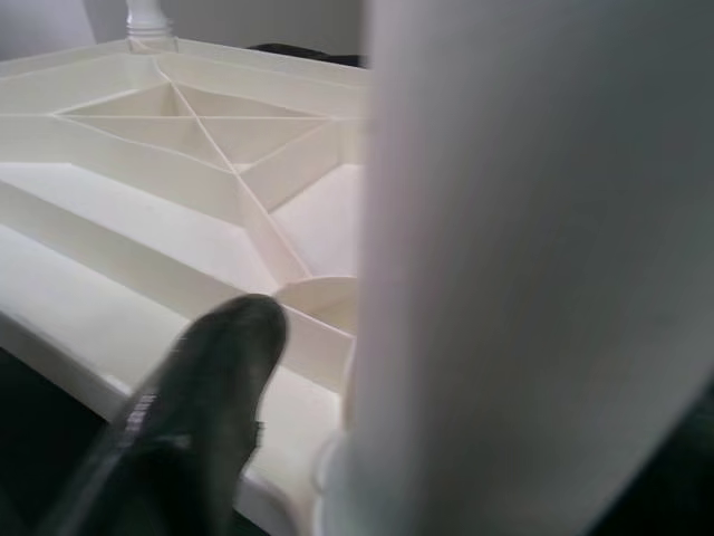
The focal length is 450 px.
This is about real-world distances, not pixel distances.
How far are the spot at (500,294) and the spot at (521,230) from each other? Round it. 1 cm
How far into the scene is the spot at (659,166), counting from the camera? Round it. 6 cm
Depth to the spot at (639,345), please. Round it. 6 cm
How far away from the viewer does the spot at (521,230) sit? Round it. 6 cm
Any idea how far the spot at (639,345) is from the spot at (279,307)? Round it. 7 cm
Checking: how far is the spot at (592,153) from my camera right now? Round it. 6 cm
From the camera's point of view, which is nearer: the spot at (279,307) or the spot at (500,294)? The spot at (500,294)
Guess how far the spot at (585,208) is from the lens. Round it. 6 cm
